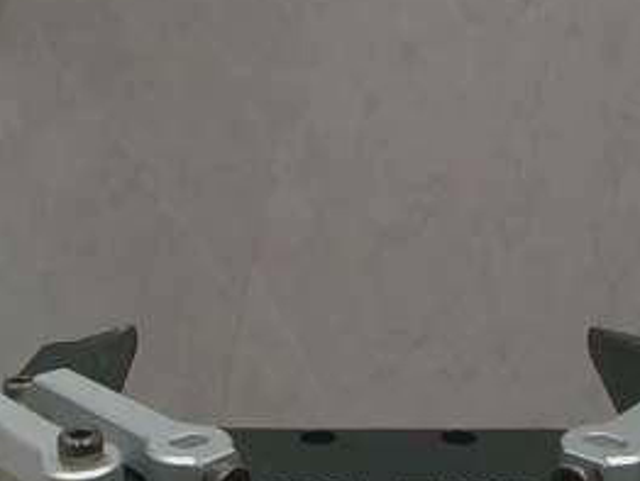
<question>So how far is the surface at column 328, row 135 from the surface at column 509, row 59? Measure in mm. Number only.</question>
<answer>136</answer>
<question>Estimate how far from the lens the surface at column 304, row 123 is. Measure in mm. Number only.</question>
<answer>604</answer>
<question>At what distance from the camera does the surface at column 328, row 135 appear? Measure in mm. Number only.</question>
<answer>611</answer>
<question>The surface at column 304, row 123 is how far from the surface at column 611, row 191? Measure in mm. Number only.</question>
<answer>232</answer>
